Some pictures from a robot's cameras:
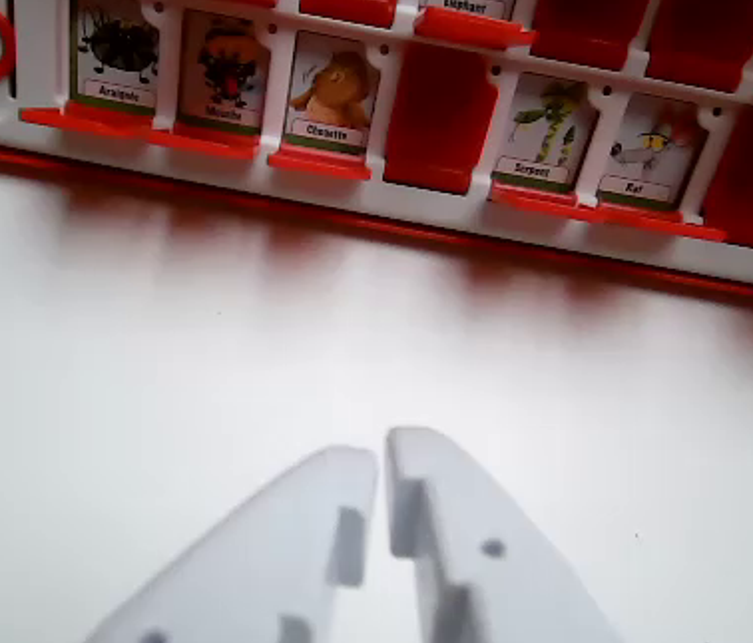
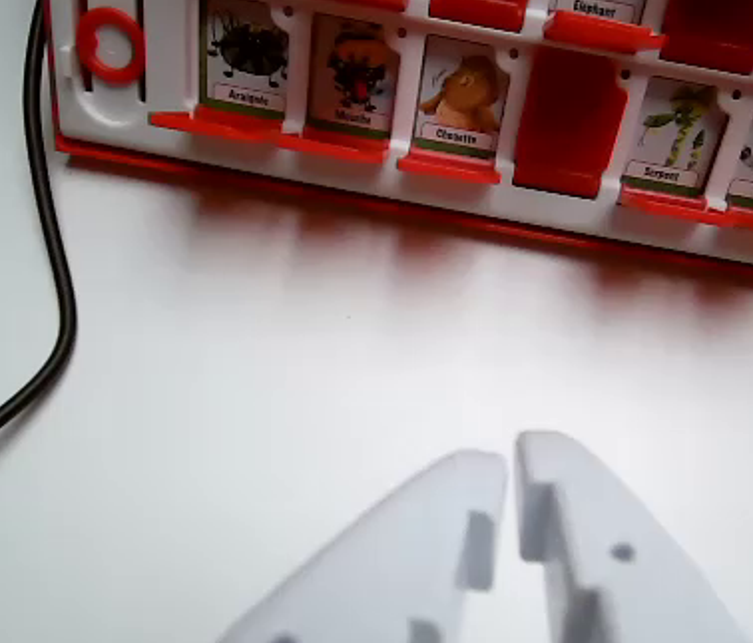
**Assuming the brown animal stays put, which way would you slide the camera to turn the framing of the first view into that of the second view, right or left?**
left

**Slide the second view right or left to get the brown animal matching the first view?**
left

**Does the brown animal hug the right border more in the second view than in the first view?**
yes

